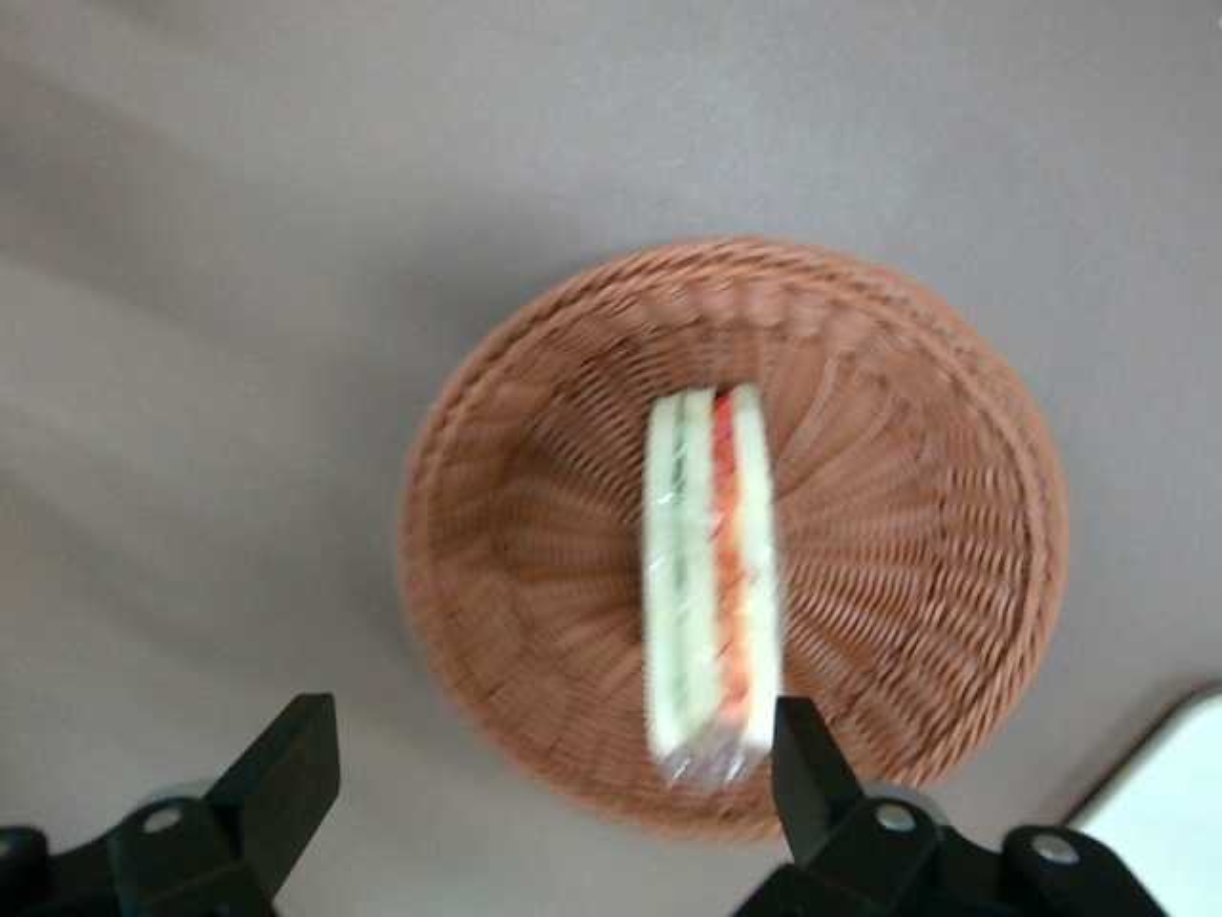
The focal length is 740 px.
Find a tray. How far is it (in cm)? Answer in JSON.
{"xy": [1169, 793], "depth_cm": 40.6}
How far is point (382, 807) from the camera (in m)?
0.453
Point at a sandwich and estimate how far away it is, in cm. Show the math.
Position in the image: (713, 574)
Endpoints: (643, 591), (778, 588)
Span in pixels = sqrt((778 - 643)^2 + (591 - 588)^2) = 135 px
True span: about 5.2 cm
Distance = focal length * true span / span in pixels = 740 * 5.2 / 135 = 28.5 cm
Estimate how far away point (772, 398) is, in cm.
34.3
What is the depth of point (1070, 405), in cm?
34.5
